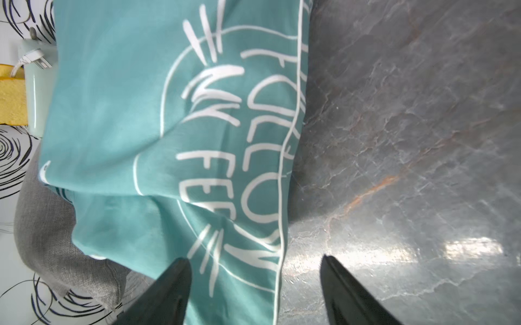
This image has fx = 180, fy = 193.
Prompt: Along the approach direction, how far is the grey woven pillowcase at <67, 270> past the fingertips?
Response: 4.4 in

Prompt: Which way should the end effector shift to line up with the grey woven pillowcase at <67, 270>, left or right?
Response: left

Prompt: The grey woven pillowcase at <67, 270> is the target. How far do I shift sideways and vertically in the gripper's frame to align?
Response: 11.2 in to the left, 6.7 in down

